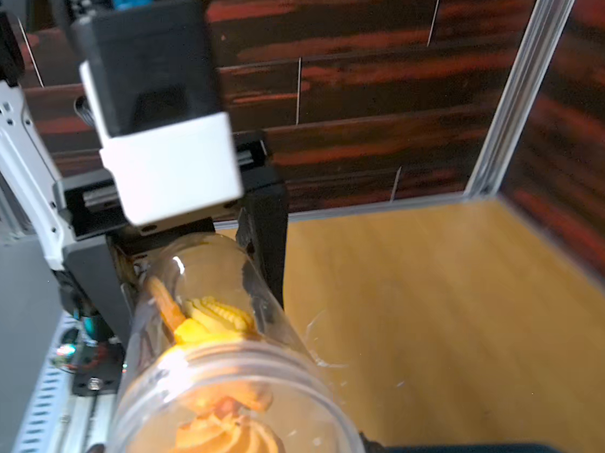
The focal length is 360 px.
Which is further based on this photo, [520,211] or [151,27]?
[520,211]

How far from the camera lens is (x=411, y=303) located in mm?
597

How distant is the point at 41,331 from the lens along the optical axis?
0.481 meters

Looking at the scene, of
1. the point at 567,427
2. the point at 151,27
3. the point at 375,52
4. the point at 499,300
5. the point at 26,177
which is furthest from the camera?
the point at 375,52

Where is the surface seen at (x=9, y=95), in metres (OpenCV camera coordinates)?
(-0.297, -0.126, 0.325)

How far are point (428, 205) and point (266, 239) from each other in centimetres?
72.0

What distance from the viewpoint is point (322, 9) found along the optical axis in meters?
0.635

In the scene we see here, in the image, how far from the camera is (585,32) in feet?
2.261

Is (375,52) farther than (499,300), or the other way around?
(375,52)

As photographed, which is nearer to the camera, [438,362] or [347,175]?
[438,362]

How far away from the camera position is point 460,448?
0.422 metres

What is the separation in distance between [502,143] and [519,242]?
0.208m

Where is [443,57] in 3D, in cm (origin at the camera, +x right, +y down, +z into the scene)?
(23.5, -27.4, 73.3)

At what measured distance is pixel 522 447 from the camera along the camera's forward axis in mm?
431

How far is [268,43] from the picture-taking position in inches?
25.13

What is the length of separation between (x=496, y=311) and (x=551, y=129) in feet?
1.138

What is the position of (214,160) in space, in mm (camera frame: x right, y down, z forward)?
(-19, -13, 77)

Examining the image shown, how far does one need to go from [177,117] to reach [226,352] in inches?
2.03

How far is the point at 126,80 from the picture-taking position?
71 mm

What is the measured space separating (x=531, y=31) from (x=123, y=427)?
0.863 metres

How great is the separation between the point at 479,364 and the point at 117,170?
1.793 ft

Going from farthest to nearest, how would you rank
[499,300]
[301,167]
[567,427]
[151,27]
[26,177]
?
1. [301,167]
2. [499,300]
3. [567,427]
4. [26,177]
5. [151,27]

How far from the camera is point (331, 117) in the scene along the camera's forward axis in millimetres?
738
